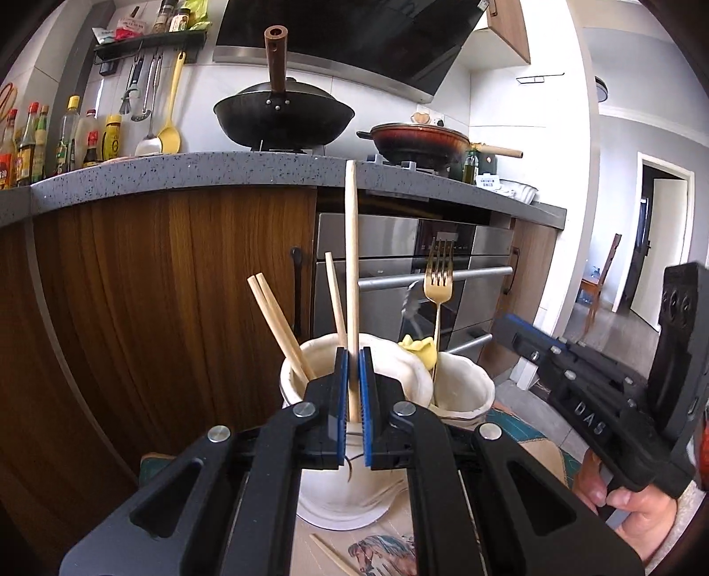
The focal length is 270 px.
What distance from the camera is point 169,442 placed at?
39.9 centimetres

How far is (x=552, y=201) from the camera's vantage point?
2.869 feet

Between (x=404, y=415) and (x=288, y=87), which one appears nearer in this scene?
(x=404, y=415)

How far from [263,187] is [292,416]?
1.110 ft

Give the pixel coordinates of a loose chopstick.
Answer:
[330, 554]

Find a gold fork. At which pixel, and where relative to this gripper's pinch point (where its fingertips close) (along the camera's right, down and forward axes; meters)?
(439, 284), offset (0.083, -0.041, 0.116)

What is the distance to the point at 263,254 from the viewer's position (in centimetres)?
38.1

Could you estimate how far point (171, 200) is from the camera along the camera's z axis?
0.940 ft

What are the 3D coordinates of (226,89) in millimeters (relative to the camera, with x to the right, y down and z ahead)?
(-415, -667, 651)

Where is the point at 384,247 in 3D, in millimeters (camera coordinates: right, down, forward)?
(59, -78, 481)

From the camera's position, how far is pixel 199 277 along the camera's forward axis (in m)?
0.344

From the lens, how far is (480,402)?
0.186 m

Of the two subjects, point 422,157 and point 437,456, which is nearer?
point 437,456

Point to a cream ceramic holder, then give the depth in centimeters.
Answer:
(319, 488), 12.9 centimeters

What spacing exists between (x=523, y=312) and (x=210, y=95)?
137.7 cm

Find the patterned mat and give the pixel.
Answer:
(386, 554)

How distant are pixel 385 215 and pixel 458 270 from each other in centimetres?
20.0

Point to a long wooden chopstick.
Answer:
(351, 266)

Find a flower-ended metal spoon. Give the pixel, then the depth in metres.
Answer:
(412, 306), 0.573 metres

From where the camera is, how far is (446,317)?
0.658m

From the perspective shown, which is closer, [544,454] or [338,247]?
[544,454]

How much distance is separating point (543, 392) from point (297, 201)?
137.3 centimetres

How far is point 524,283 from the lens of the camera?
83.6 cm
